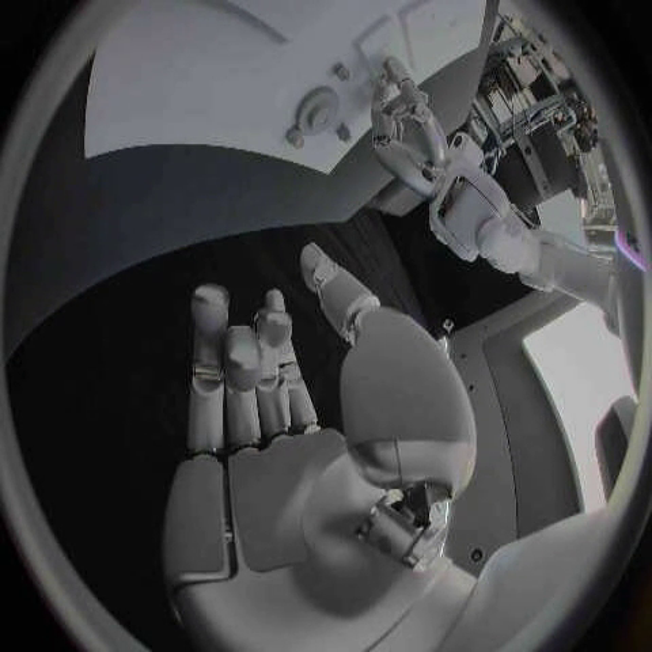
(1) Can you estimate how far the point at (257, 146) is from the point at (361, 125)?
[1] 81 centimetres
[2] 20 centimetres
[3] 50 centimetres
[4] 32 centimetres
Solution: 2
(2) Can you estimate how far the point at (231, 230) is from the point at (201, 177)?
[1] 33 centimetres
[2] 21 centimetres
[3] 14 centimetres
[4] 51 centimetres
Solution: 3
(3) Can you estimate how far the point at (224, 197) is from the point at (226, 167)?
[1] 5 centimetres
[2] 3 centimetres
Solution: 1
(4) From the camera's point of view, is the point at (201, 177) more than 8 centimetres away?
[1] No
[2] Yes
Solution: 2
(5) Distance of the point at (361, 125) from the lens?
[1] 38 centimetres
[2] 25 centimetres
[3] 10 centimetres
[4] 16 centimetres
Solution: 2
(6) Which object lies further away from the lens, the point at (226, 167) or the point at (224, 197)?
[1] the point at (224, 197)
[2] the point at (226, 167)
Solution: 1
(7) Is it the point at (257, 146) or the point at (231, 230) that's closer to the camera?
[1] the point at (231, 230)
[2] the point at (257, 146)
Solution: 2
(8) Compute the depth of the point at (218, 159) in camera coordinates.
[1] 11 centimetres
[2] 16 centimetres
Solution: 2
